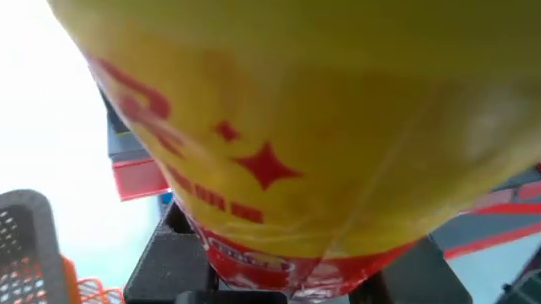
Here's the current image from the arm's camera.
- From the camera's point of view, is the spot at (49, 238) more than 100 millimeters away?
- yes
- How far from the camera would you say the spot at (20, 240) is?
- It's roughly 331 millimeters from the lens.
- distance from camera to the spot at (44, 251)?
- Maybe 285 millimeters.
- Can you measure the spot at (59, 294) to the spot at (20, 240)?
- I'd say 113 millimeters.
